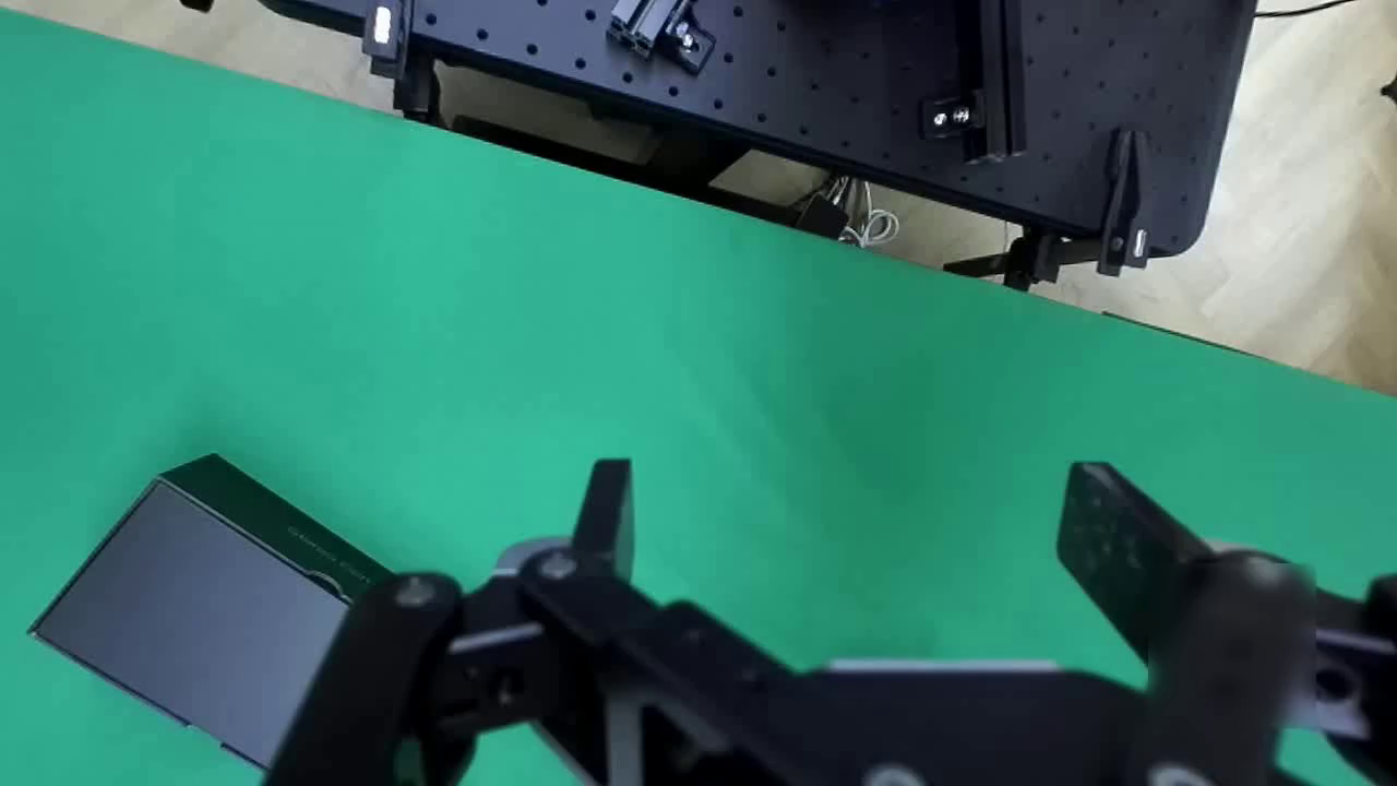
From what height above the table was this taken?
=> ~20.5 inches
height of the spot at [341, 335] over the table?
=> ~0.0 inches
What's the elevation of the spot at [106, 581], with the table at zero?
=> ~3.5 inches
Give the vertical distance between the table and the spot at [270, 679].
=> ~3.7 inches
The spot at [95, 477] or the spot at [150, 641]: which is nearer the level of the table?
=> the spot at [95, 477]
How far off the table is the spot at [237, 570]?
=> ~3.6 inches
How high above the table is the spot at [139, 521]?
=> ~3.4 inches
